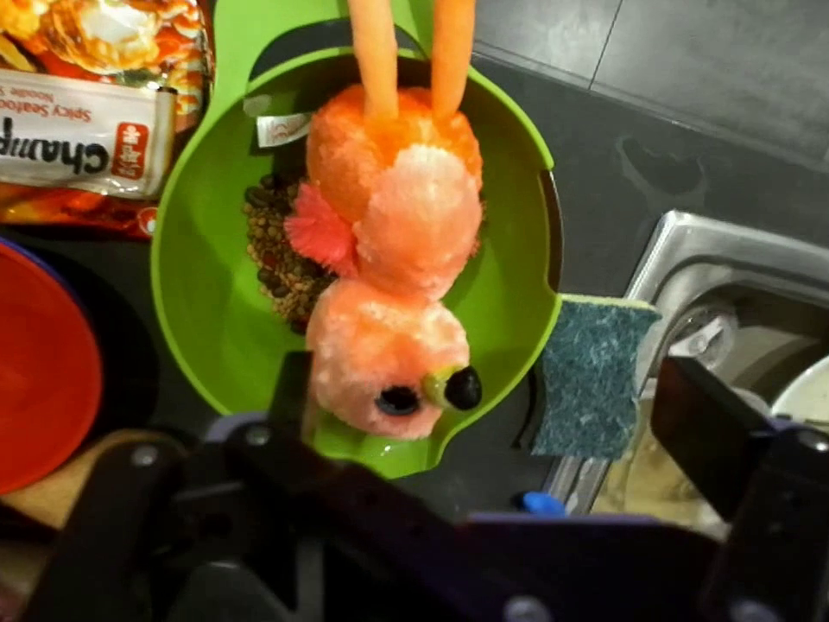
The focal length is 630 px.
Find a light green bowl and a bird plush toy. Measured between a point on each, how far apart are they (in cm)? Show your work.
Light green bowl: pixel (230, 339), depth ≈ 33.2 cm
Bird plush toy: pixel (389, 208), depth ≈ 25.0 cm
Difference across the image ≈ 9.8 cm
Depth difference = 33.2 − 25.0 = 8.2 cm
Distance = √(difference across the image² + depth difference²) = √(9.8² + 8.2²) = 12.8 cm
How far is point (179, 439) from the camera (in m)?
0.39
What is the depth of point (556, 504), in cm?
44.8
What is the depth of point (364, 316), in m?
0.28
